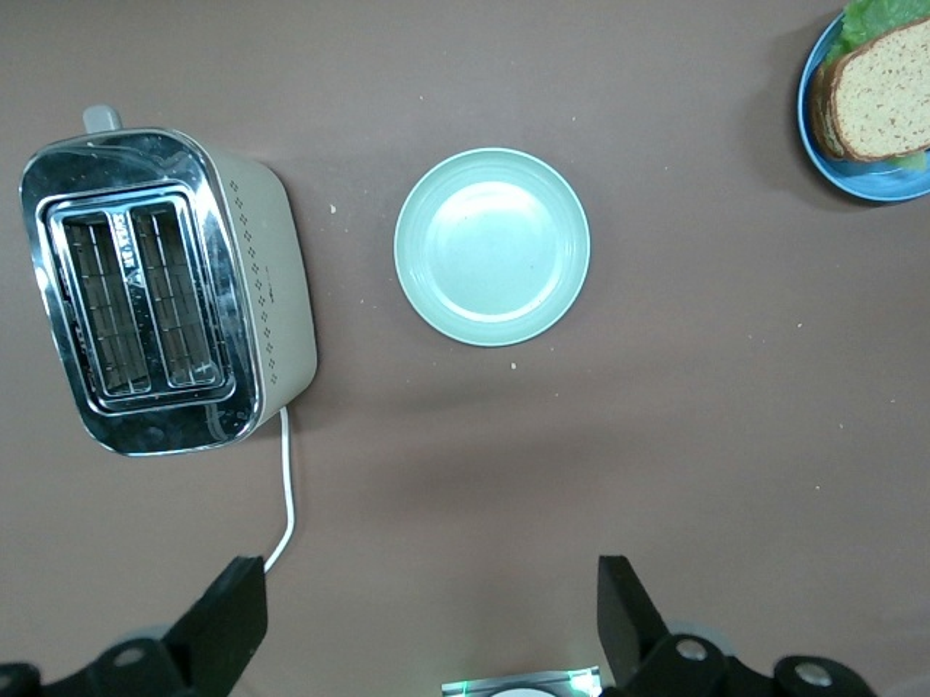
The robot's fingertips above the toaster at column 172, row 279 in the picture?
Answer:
No
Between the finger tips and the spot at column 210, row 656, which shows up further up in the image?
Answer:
The finger tips
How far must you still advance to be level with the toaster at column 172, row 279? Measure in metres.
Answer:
0.291 m
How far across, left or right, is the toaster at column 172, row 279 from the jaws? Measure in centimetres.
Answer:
Left: 22.8 cm
